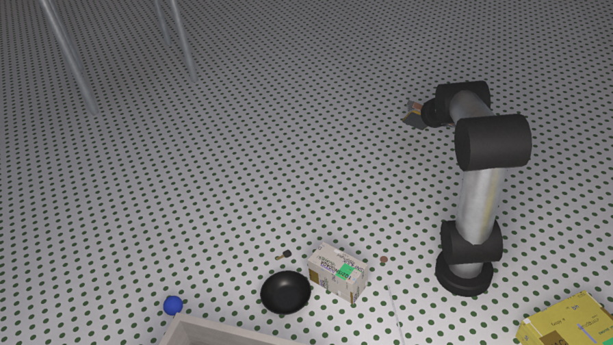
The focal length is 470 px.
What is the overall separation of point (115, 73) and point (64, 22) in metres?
0.720

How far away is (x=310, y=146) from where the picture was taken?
1.452 meters

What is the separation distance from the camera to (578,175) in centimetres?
126.1

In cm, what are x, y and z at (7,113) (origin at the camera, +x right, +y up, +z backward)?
(-111.3, 22.1, -174.9)

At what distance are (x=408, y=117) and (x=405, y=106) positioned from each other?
0.716ft

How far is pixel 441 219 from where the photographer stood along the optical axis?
118.7 cm

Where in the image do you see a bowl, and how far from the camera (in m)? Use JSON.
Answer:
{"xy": [285, 292], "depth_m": 1.059}

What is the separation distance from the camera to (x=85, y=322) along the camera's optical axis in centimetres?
104.9

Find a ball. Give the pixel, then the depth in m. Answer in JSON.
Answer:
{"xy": [172, 305], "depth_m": 1.018}

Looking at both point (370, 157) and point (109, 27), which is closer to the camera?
point (370, 157)

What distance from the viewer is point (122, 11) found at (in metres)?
2.404

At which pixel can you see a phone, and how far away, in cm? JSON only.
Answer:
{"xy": [414, 120], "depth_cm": 135.9}

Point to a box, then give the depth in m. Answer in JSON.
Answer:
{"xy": [338, 272], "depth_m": 1.002}

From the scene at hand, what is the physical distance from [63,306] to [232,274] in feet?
1.297

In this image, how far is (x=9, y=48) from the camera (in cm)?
217.5

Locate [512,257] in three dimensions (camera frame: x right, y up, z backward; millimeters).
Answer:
(476, -197, -1083)

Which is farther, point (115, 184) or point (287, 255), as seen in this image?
point (115, 184)

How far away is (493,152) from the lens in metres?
0.775

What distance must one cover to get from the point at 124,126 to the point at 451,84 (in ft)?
3.623

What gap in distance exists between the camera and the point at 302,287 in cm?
105.7

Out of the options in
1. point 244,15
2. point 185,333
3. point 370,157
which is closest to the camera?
point 185,333
